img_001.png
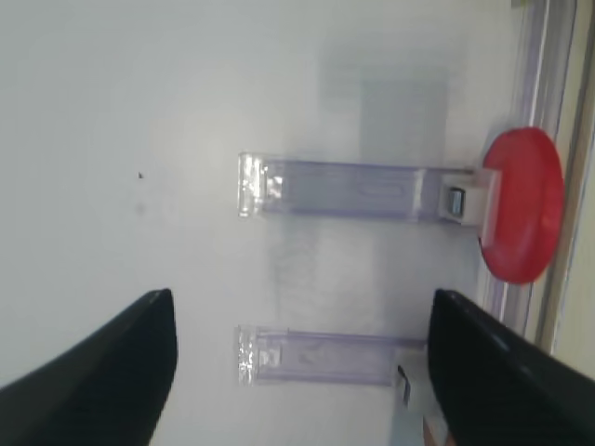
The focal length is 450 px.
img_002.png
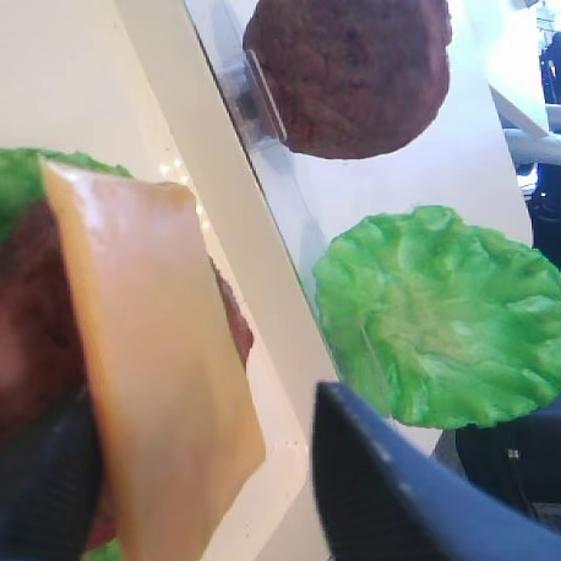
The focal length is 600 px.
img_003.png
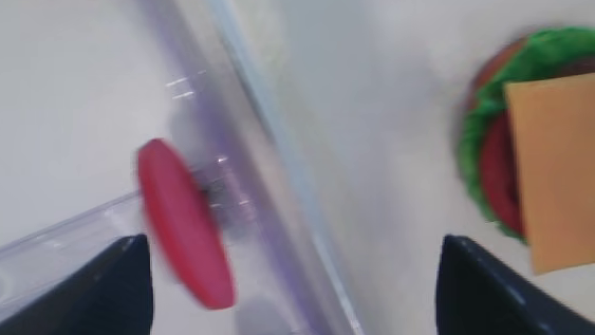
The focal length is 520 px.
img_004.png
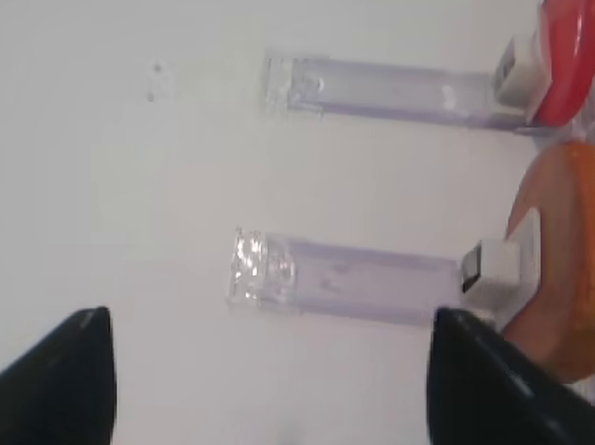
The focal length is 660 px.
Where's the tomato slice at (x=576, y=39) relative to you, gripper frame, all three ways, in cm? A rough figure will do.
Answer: Looks like 14 centimetres right, 2 centimetres up and 20 centimetres forward.
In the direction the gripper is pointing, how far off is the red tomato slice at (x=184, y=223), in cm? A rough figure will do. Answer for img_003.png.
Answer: 8 centimetres or so.
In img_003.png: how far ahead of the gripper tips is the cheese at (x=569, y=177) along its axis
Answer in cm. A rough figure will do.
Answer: 10 centimetres more.
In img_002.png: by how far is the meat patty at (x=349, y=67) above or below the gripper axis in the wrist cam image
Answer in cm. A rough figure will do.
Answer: I'd say 6 centimetres up.
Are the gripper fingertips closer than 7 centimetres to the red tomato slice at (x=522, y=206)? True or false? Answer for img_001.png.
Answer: false
